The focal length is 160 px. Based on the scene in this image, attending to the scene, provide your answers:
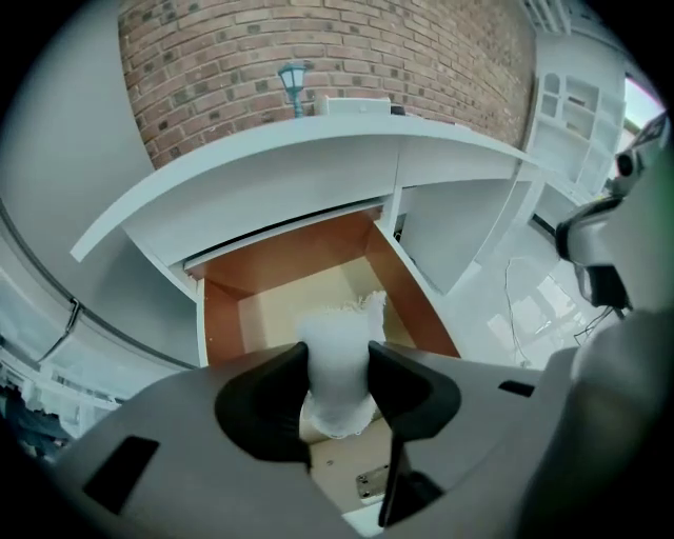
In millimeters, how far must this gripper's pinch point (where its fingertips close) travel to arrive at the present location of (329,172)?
154

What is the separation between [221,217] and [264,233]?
5.9 centimetres

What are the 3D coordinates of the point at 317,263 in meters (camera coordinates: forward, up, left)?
(0.288, 0.006, 0.035)

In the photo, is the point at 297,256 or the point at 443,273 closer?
the point at 297,256

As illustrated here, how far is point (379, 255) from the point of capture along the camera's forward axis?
0.271 metres

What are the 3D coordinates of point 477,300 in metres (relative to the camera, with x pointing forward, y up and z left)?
(0.744, -0.198, -0.823)

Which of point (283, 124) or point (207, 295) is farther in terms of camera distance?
point (207, 295)

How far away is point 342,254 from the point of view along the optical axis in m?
0.297

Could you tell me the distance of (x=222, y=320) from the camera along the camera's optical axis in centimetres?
20.5

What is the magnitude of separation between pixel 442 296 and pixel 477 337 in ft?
0.989

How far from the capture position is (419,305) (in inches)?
8.10

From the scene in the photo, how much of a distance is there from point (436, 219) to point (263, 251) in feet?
2.558

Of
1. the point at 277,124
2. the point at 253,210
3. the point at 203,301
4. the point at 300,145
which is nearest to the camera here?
the point at 277,124

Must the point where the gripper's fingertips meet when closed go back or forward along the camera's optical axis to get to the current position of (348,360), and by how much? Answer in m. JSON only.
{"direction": "back", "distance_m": 0.029}

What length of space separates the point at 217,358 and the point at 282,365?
177 millimetres

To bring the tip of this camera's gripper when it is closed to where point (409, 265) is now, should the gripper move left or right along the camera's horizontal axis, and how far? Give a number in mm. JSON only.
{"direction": "right", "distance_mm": 92}

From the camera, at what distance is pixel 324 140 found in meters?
0.121

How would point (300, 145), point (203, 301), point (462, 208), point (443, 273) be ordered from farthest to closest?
1. point (443, 273)
2. point (462, 208)
3. point (203, 301)
4. point (300, 145)

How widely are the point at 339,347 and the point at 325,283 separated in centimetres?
22.2

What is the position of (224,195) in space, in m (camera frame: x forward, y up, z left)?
(0.121, 0.066, 0.103)

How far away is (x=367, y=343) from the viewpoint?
8.9 cm

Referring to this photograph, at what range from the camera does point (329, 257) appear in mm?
285

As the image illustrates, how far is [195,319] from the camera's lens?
0.378 m

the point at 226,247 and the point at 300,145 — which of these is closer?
the point at 300,145

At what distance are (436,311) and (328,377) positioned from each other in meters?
0.162

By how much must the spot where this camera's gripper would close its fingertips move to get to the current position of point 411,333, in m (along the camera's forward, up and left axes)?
(0.138, -0.061, -0.120)

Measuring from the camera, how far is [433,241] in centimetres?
75.3
